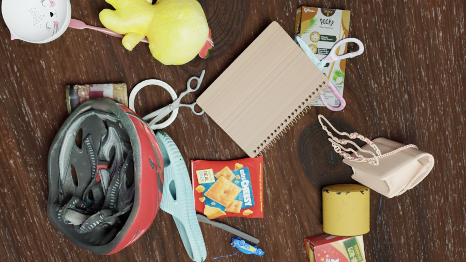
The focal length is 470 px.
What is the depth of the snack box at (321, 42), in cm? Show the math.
Endpoints: (319, 7), (336, 105)
True size ≈ 20.0 cm
Apparent size = √((336 − 319)² + (105 − 7)²) = 99 px
Depth = focal length × true size ÷ apparent size = 470 × 20.0 ÷ 99 = 94.9 cm
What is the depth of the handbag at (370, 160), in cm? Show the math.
Endpoints: (319, 122), (434, 159)
True size ≈ 23.7 cm
Apparent size = √((434 − 319)² + (159 − 122)²) = 121 px
Depth = focal length × true size ÷ apparent size = 470 × 23.7 ÷ 121 = 92.1 cm
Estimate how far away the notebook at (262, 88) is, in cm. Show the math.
Endpoints: (302, 51), (223, 130)
True size ≈ 21.6 cm
Apparent size = √((302 − 223)² + (130 − 51)²) = 112 px
Depth = focal length × true size ÷ apparent size = 470 × 21.6 ÷ 112 = 90.6 cm
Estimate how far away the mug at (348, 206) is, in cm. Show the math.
Endpoints: (345, 183), (345, 236)
True size ≈ 11.1 cm
Apparent size = 236 − 183 = 53 px
Depth = focal length × true size ÷ apparent size = 470 × 11.1 ÷ 53 = 98.4 cm
